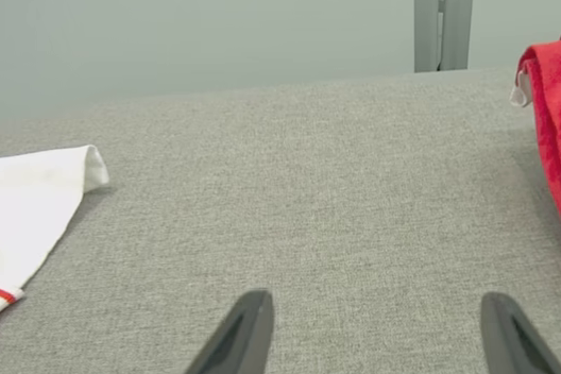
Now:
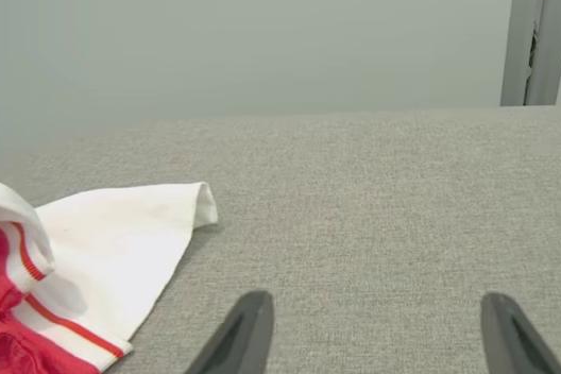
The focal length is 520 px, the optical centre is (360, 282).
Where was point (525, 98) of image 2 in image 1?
[439, 64]
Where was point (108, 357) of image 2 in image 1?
[1, 302]
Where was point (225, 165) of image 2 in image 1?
[124, 137]
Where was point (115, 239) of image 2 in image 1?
[10, 203]
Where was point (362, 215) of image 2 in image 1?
[248, 169]
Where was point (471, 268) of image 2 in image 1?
[341, 205]
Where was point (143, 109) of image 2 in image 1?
[62, 103]
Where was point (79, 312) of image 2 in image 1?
out of view
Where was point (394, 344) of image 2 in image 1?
[265, 271]
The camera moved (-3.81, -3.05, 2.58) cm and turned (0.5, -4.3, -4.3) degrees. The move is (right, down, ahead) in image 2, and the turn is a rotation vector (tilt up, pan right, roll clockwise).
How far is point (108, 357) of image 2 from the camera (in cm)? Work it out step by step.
In image 1: (1, 302)
Lens distortion: too large to triangulate
Depth by eye: about 20.4 cm
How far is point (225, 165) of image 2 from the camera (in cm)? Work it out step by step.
In image 1: (124, 137)
Lens distortion: small
With the camera's turn undone = (124, 137) rotated by (-0.5, 4.3, 4.3) degrees = (181, 131)
Disparity in x = 181 - 225 = -44 px
Pixels from centre = 181 - 360 = -179 px
Depth = (focal length * move right - pixels from centre * move ahead) / disparity = (520 * (-3.81) - (-179) * 2.58) / (-44) = (-1981.2 - (-461.82)) / (-44) = -1519.38 / (-44) = 34.5 cm
